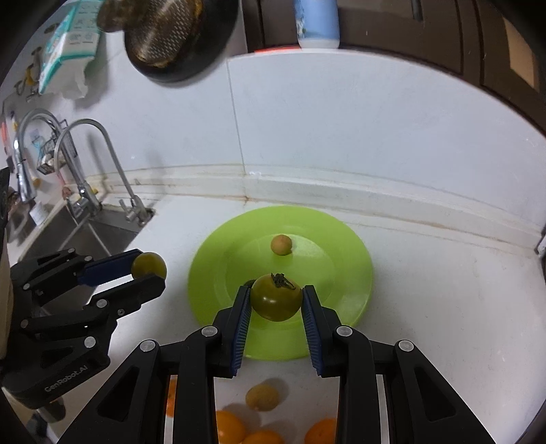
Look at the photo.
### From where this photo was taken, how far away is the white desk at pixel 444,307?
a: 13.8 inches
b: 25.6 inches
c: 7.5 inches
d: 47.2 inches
c

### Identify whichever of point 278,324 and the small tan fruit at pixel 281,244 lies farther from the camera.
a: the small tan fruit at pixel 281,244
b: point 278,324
a

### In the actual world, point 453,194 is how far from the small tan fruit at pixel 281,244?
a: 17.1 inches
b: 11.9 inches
b

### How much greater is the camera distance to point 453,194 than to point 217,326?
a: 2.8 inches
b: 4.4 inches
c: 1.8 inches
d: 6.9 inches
d

